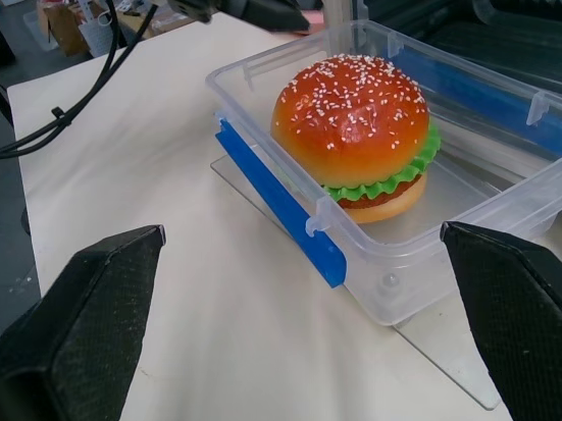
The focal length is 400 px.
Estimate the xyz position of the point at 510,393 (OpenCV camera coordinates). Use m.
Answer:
(0.042, 0.034, 0.073)

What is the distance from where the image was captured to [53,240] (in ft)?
1.070

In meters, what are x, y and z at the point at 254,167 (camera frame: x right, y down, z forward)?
(-0.016, -0.026, 0.245)

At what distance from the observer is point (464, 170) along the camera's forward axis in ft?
0.921

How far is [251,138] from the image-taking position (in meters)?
0.230

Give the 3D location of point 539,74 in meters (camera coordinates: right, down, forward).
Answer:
(0.202, -0.106, 0.308)

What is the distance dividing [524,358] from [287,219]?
152 mm

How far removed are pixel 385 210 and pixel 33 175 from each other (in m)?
0.349

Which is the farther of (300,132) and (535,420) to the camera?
(300,132)

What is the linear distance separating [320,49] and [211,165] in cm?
13.6

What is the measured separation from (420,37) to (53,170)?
15.09 inches

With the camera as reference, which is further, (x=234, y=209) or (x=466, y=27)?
(x=466, y=27)

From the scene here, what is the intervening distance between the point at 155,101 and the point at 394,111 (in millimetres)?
342

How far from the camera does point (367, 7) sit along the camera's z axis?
32.0 centimetres

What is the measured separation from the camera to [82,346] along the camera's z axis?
62 millimetres

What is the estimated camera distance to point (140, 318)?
0.281ft

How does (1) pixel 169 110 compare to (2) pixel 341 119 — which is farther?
(1) pixel 169 110

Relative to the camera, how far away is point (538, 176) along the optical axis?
168mm

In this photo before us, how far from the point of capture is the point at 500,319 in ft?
0.251

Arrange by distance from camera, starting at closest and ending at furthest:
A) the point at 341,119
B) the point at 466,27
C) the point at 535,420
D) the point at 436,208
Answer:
the point at 535,420, the point at 341,119, the point at 436,208, the point at 466,27

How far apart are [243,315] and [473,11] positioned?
1.200 ft

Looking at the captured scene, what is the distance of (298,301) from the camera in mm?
243

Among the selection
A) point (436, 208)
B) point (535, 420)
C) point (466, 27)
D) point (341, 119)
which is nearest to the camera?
point (535, 420)
